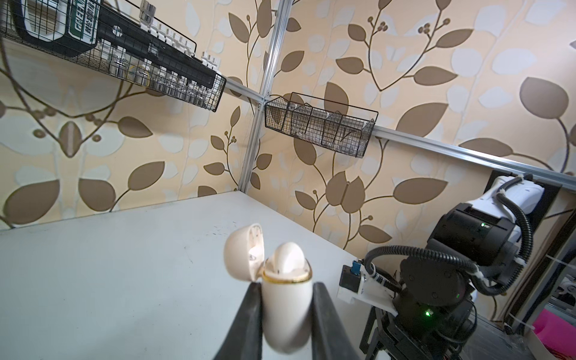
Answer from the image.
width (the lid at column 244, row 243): 19 millimetres
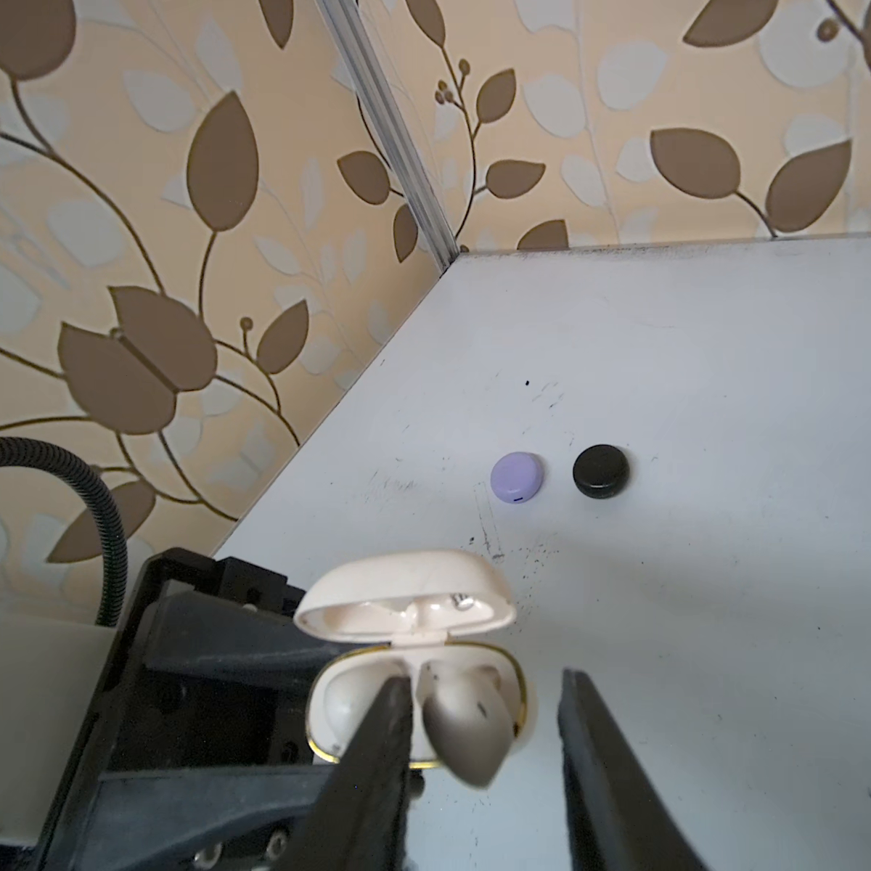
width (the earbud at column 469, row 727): 18 millimetres
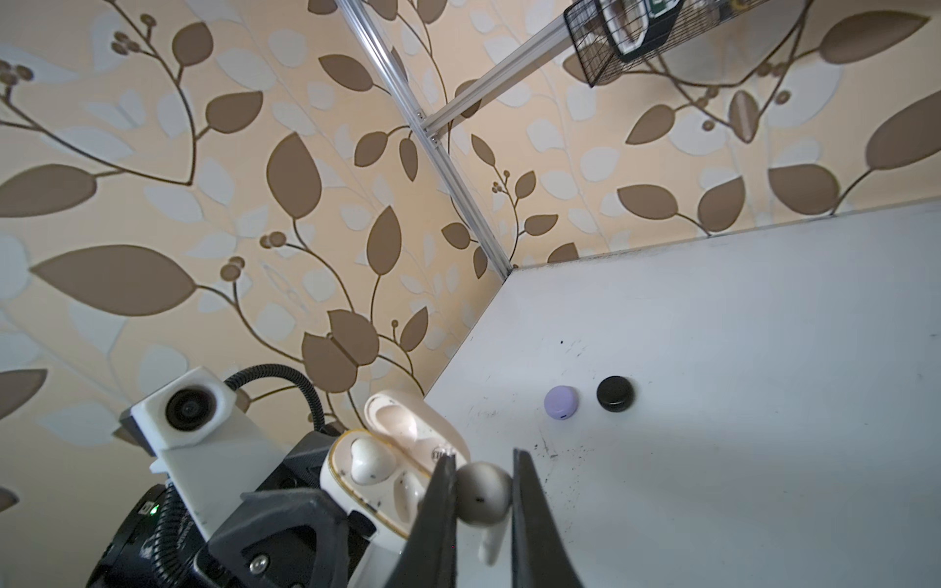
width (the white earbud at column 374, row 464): 17 millimetres
